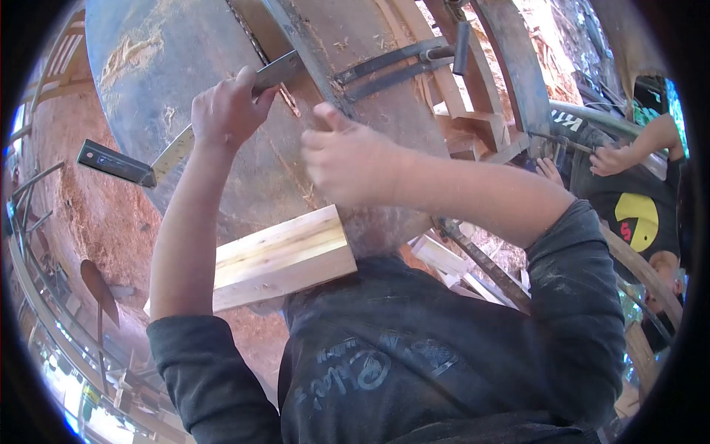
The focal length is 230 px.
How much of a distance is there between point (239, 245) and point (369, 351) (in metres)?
0.335

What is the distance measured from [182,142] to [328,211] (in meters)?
0.288

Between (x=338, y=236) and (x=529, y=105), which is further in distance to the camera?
(x=529, y=105)

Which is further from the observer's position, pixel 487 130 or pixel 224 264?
pixel 487 130

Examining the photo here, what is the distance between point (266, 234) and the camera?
16.32 inches

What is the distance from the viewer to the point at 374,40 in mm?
323

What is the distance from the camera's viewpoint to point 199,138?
240 mm

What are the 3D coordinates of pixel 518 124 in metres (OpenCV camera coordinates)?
(0.547, -0.301, 0.558)

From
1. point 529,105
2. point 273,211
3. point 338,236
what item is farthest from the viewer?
point 529,105

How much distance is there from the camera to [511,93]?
507 millimetres

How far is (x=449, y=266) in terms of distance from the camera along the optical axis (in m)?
1.378

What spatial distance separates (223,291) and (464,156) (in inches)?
24.04

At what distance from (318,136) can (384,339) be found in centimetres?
23.3

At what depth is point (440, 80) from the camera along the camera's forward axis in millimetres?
374

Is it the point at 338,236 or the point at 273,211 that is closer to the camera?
the point at 338,236

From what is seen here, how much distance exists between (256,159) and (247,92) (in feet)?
0.503

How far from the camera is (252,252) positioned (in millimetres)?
372

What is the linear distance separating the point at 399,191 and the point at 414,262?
5.106 ft

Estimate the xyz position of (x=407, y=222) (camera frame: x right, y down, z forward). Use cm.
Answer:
(12.4, 1.6, 50.3)

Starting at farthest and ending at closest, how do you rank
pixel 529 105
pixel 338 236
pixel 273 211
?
pixel 529 105 > pixel 273 211 > pixel 338 236

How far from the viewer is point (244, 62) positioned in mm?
293

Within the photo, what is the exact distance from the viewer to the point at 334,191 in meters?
0.259

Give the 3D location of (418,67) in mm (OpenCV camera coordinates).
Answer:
(127, -283, 354)
